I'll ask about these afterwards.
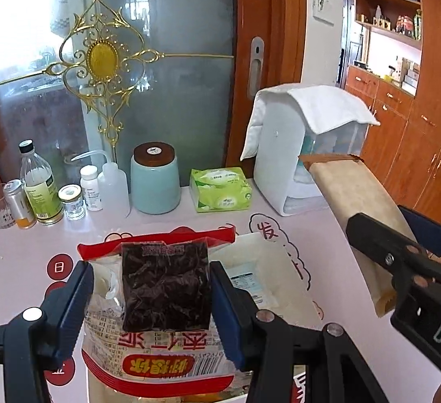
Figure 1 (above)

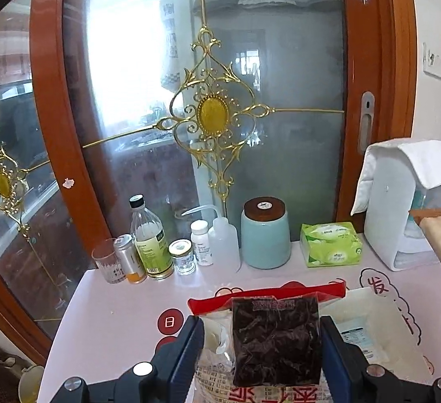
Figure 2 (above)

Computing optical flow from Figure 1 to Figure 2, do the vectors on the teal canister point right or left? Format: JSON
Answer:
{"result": "right"}
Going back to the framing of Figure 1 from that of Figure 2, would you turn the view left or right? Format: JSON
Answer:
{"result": "right"}
